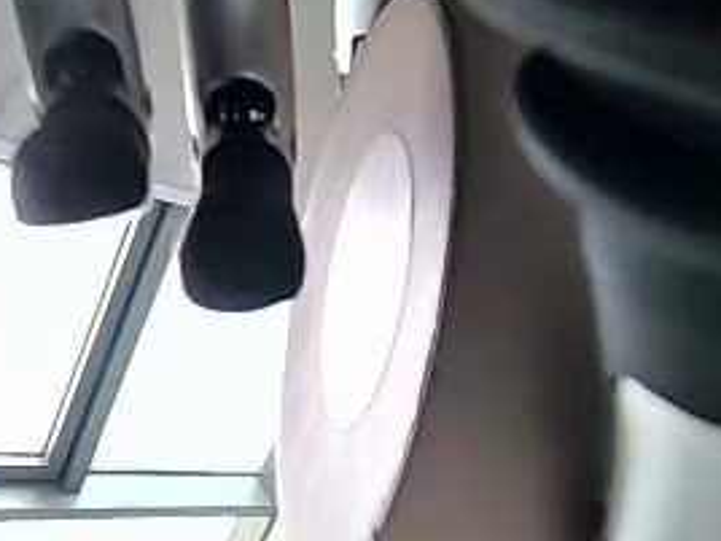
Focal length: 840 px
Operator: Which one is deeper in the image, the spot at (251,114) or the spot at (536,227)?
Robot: The spot at (251,114)
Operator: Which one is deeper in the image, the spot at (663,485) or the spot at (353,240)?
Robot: The spot at (353,240)
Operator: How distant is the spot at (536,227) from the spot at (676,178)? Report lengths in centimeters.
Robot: 3 cm
